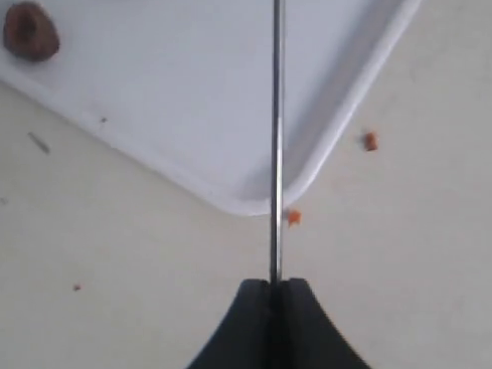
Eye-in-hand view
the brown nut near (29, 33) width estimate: 0.023 metres.
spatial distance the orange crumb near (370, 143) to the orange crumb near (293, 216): 0.048 metres.
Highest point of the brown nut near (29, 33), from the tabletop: 0.018 metres.
